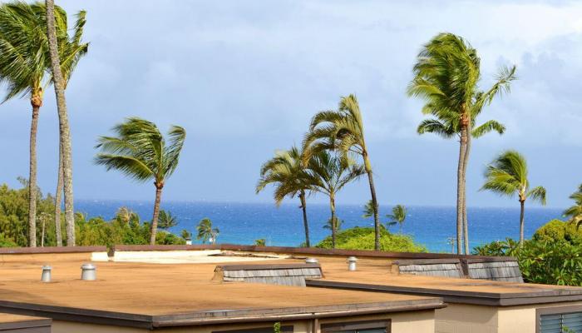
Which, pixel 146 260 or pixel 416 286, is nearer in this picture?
pixel 416 286

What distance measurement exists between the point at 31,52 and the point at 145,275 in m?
19.1

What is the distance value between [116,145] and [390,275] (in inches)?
851

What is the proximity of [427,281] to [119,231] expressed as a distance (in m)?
55.1

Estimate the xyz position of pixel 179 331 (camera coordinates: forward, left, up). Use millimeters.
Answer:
(11594, 1353, -1997)

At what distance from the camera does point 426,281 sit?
18.9 metres

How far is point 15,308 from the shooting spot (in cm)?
1293

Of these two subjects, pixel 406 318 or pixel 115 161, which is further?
pixel 115 161

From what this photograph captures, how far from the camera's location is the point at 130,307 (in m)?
12.7

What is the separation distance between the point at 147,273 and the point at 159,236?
48.2 metres

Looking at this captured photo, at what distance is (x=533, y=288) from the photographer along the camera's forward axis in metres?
17.6

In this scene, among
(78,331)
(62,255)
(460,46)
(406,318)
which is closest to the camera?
(78,331)

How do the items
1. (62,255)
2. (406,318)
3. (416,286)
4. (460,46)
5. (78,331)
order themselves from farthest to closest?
1. (460,46)
2. (62,255)
3. (416,286)
4. (406,318)
5. (78,331)

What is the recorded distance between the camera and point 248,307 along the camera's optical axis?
41.8 ft

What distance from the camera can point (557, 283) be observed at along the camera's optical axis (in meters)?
23.9

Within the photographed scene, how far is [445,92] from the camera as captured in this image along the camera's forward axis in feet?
125

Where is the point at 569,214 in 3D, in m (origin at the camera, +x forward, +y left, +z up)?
(62.59, -18.22, -3.12)

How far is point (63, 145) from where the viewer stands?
32750 mm

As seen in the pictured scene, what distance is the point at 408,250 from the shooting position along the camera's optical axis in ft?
172

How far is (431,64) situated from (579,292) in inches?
860

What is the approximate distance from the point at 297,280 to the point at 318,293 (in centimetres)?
362

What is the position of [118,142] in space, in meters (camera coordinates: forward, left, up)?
(40.22, 7.24, 0.99)

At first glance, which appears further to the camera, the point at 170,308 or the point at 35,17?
the point at 35,17
